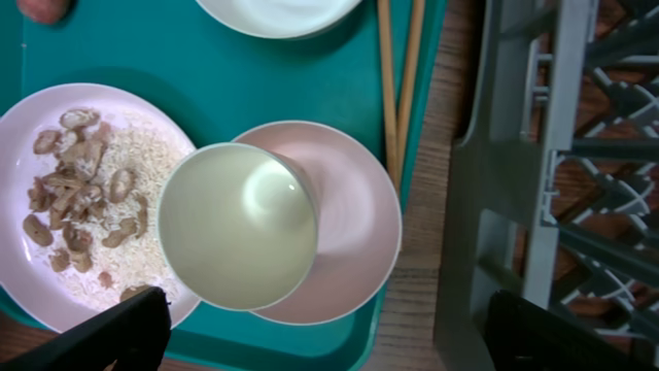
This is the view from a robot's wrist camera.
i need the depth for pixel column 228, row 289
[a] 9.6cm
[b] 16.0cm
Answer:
b
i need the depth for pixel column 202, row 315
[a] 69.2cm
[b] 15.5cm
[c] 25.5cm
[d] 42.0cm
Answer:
c
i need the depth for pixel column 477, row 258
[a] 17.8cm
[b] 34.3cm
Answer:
a
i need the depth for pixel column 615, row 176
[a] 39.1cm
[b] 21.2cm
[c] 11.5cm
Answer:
b
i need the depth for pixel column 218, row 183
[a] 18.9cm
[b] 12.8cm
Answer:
a
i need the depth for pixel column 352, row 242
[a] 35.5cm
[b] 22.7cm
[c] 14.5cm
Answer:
b
